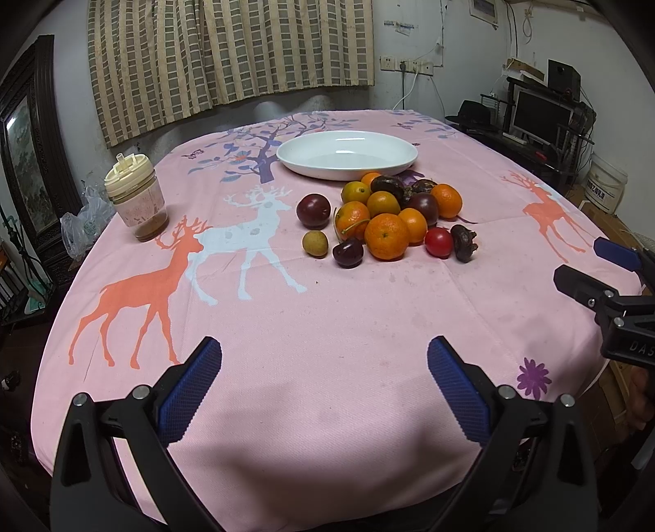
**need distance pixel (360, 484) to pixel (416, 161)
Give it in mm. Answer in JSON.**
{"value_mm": 490}

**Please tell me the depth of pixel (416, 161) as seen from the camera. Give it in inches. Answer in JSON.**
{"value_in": 16.9}

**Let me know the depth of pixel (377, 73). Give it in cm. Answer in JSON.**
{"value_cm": 103.0}

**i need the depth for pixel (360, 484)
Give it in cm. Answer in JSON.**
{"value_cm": 10.8}

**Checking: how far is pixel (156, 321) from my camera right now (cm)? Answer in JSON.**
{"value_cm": 20.8}

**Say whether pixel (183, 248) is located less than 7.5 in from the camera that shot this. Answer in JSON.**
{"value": false}

